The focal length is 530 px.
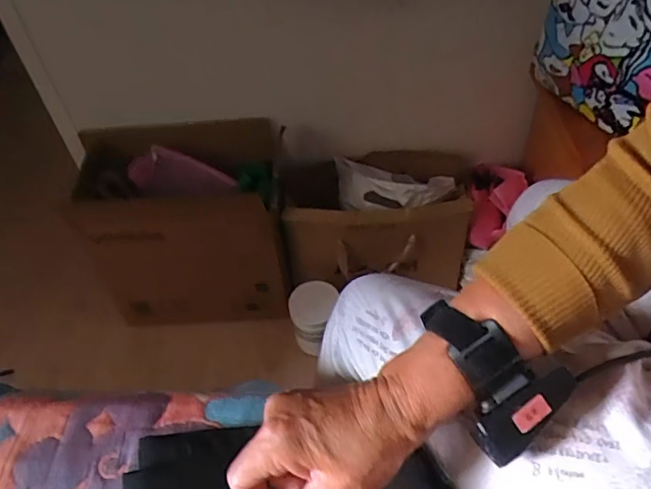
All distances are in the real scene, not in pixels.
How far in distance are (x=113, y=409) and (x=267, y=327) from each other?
28.69 inches

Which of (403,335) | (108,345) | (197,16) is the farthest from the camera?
(108,345)

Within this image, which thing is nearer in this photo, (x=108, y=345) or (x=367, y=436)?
(x=367, y=436)

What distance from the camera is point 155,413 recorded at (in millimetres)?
437

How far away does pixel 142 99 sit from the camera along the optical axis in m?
1.06

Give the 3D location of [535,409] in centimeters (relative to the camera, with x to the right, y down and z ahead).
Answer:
(13.0, 10.2, 32.7)

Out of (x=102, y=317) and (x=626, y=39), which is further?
(x=102, y=317)

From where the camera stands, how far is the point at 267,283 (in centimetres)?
109.1

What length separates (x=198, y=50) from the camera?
905 mm

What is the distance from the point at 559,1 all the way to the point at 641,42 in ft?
0.45

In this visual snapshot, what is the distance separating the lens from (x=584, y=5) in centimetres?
69.1

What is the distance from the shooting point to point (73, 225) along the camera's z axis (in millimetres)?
937

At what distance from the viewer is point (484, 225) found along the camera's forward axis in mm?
1003

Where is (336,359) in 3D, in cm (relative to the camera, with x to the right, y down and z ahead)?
(1.1, 11.7, 54.1)

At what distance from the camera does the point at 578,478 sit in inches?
12.76

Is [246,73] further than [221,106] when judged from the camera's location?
No

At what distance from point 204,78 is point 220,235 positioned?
0.31 m

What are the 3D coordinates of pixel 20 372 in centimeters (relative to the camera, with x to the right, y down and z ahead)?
(-63.3, 26.5, 109.6)

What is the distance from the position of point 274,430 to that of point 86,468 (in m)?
0.18

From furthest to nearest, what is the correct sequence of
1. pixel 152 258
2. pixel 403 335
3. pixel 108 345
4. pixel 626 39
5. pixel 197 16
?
pixel 108 345 → pixel 152 258 → pixel 197 16 → pixel 626 39 → pixel 403 335

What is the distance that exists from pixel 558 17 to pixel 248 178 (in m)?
0.53

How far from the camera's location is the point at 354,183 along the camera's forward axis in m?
1.05

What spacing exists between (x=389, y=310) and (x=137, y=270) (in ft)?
2.30
